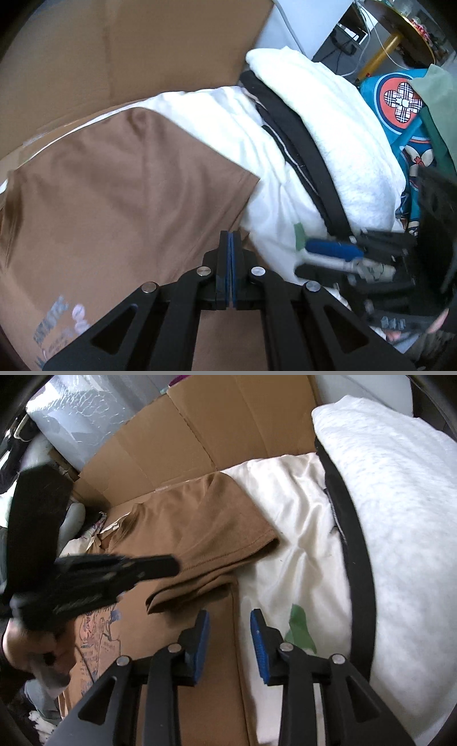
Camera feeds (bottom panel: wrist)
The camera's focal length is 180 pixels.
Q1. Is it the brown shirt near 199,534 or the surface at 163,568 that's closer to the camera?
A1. surface at 163,568

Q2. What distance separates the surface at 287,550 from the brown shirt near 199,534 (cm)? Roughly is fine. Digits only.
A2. 11

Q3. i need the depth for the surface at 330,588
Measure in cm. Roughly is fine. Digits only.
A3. 14

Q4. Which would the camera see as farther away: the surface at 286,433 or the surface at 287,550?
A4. surface at 286,433

